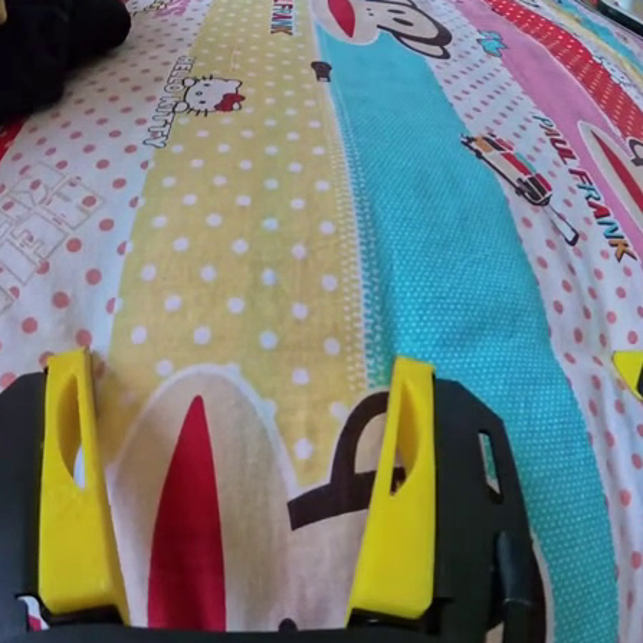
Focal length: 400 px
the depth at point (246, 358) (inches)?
It's roughly 6 in from the lens.

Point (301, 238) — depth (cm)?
It's about 20 cm away.

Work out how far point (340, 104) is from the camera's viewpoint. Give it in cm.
It's roughly 27 cm from the lens.

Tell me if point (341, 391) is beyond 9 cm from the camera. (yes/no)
Yes

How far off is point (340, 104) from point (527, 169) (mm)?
About 148 mm.

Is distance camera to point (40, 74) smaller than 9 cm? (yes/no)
No

